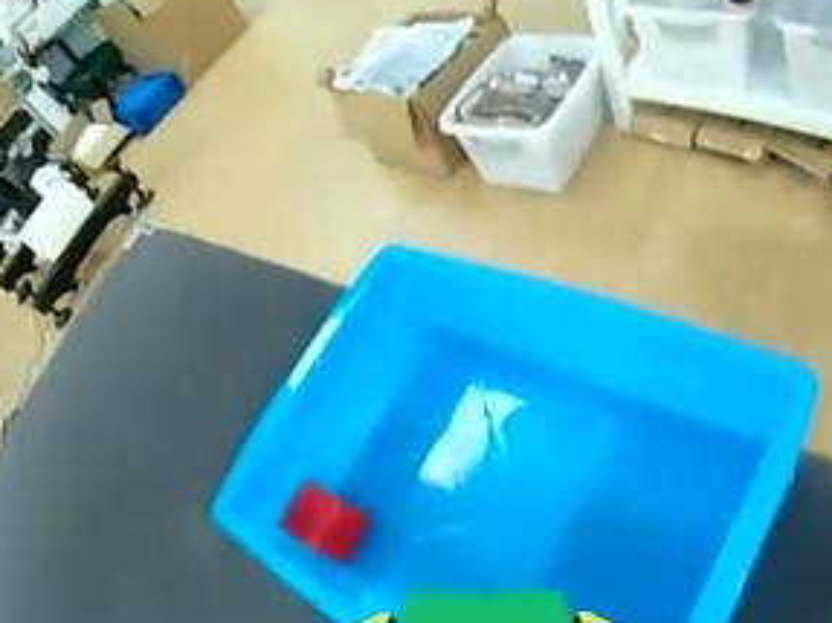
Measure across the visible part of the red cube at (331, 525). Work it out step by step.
True size ≈ 4.3 cm
Endpoints: (290, 503), (364, 544)
Size in pixels = sqrt((364 - 290)^2 + (544 - 503)^2) = 85 px
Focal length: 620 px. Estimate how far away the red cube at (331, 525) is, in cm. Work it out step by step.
Depth = focal length * true size / size in pixels = 620 * 4.3 / 85 = 31.4 cm
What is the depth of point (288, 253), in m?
1.62
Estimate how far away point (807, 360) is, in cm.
106.6
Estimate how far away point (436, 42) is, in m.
1.41
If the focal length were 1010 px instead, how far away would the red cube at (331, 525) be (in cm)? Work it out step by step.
Depth = focal length * true size / size in pixels = 1010 * 4.3 / 85 = 51.1 cm
